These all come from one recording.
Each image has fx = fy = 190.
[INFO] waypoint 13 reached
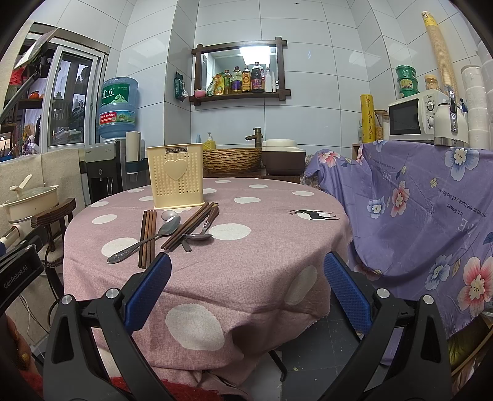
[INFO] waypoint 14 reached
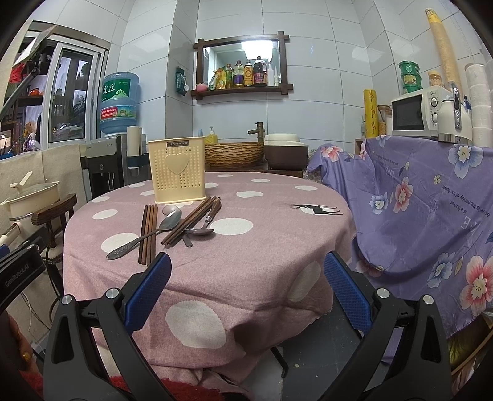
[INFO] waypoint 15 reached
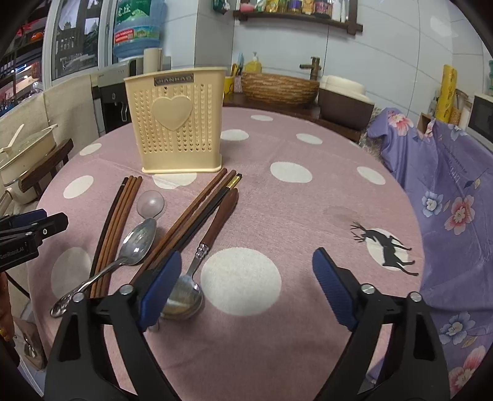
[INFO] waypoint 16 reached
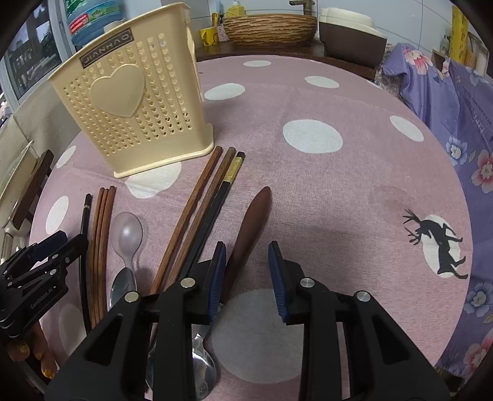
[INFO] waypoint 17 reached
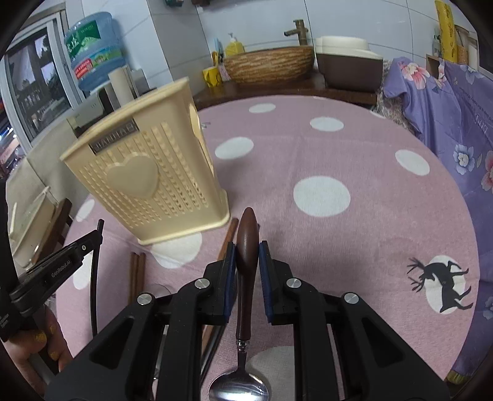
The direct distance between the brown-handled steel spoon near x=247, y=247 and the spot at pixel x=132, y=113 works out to 13 cm.
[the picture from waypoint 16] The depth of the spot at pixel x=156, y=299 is 7 cm.
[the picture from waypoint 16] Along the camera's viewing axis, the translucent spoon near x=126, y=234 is 13 cm out.
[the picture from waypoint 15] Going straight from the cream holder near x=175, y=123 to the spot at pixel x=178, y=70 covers 7 cm.
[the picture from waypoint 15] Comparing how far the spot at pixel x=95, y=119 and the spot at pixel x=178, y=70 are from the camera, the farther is the spot at pixel x=95, y=119.
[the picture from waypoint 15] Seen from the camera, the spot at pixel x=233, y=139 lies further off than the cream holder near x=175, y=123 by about 16 cm.
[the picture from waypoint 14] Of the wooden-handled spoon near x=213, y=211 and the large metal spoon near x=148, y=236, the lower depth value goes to the large metal spoon.
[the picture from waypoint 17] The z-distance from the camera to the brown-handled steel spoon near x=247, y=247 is 12 cm.
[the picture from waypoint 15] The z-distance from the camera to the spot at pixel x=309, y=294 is 14 cm.
